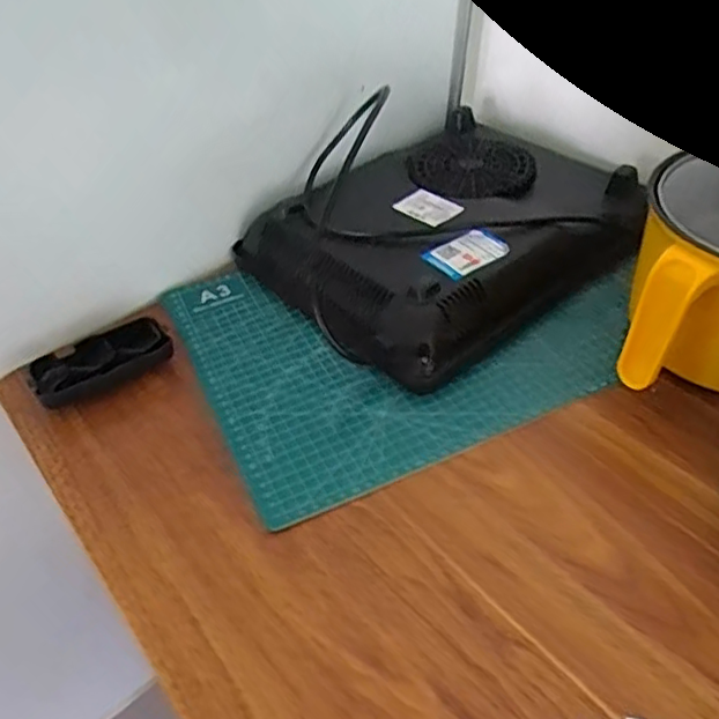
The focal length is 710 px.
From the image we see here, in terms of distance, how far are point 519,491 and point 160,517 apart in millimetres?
244

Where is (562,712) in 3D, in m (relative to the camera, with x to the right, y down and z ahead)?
(0.106, 0.185, 0.369)

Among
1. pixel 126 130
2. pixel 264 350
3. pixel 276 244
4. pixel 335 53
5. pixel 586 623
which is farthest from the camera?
pixel 335 53

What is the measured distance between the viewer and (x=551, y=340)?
58.2 cm

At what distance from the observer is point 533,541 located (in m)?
0.445

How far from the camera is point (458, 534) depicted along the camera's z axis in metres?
0.451

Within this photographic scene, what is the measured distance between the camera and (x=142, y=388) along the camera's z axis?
1.871 ft

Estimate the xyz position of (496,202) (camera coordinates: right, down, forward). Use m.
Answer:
(0.127, -0.146, 0.656)

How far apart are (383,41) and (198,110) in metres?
0.306

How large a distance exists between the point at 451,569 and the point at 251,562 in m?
0.126

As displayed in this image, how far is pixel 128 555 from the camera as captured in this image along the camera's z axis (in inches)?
18.09

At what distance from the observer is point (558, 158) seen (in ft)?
2.319

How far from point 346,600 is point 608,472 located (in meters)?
0.202

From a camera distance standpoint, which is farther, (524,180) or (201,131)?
(524,180)

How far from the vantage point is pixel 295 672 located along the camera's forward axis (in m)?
0.395

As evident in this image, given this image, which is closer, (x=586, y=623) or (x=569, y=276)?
(x=586, y=623)

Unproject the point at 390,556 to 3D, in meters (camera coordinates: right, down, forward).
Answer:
(0.019, 0.123, 0.441)

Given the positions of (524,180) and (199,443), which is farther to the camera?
(524,180)

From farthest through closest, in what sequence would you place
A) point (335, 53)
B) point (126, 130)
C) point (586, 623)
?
point (335, 53), point (126, 130), point (586, 623)

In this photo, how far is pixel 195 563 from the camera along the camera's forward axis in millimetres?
451

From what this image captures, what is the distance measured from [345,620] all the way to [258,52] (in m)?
0.497

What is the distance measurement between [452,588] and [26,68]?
14.76 inches

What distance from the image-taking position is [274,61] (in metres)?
0.669
